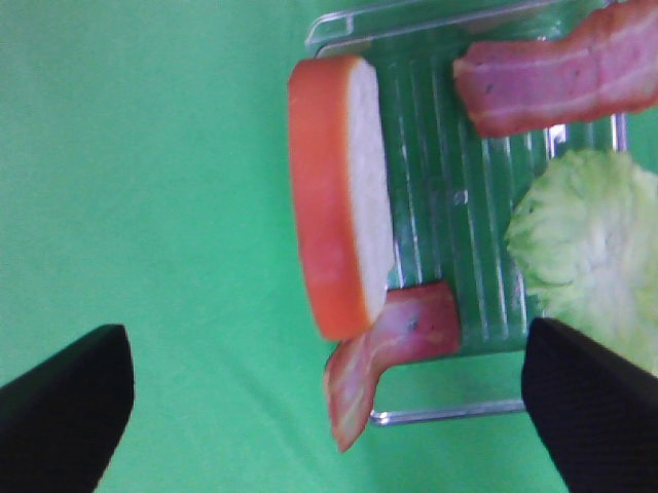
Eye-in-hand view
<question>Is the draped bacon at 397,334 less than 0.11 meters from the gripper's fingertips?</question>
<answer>no</answer>
